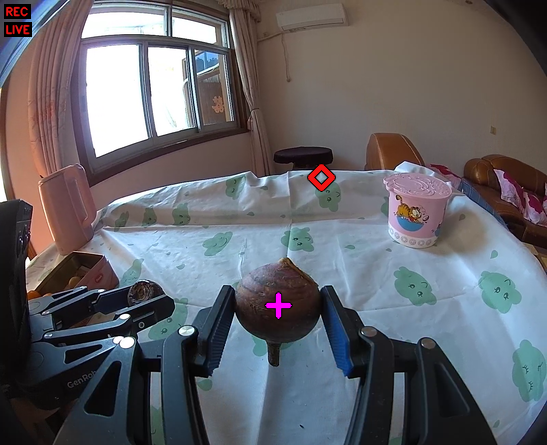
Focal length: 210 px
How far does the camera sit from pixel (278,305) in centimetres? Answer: 9.4
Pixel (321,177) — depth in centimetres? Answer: 36.8
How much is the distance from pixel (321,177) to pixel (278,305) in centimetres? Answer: 31.8
